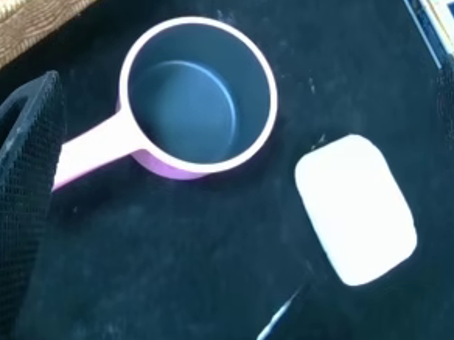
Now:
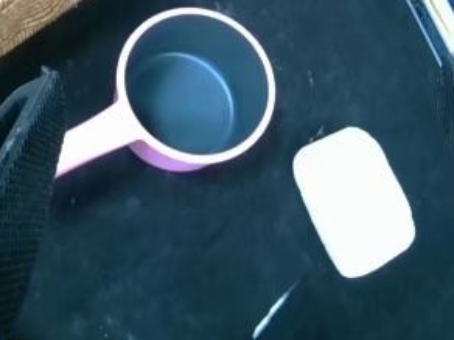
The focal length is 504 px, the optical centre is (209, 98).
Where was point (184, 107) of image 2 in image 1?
[186, 116]
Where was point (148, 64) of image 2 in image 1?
[150, 72]
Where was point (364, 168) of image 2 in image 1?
[366, 175]
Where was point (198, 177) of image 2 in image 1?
[200, 186]
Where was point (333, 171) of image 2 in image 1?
[335, 178]
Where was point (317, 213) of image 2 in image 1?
[319, 221]
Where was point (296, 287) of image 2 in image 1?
[298, 295]
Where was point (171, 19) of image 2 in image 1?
[174, 28]
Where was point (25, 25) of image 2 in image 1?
[28, 34]
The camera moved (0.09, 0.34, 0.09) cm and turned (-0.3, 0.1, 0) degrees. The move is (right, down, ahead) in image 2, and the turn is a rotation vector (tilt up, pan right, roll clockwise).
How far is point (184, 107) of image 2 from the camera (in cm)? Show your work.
In image 1: (186, 116)
Lens distortion: small
Without the rotation = (186, 116) rotated by (0.3, -0.1, 0) degrees = (185, 113)
Disparity in y = 113 - 107 = 6 px, too small to triangulate
Depth ~ 31.4 cm
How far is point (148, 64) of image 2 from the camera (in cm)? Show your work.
In image 1: (150, 72)
Lens distortion: small
Without the rotation = (150, 72) rotated by (0.3, -0.1, 0) degrees = (149, 69)
Disparity in y = 69 - 64 = 5 px, too small to triangulate
Depth ~ 31.2 cm
